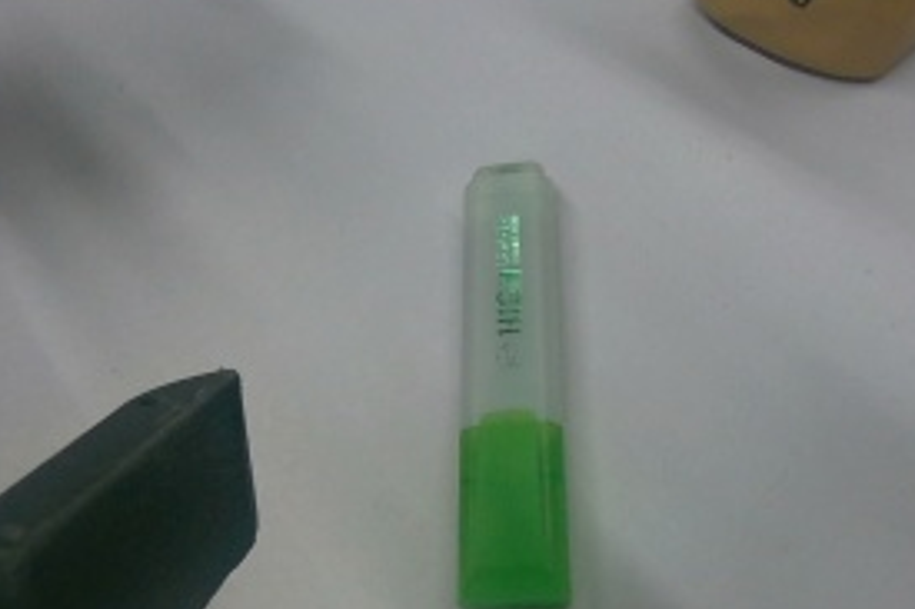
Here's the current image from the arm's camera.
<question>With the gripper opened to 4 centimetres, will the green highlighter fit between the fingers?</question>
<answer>Yes.</answer>
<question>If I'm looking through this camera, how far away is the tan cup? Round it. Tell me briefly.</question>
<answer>In this image, the depth of the tan cup is roughly 20 centimetres.</answer>
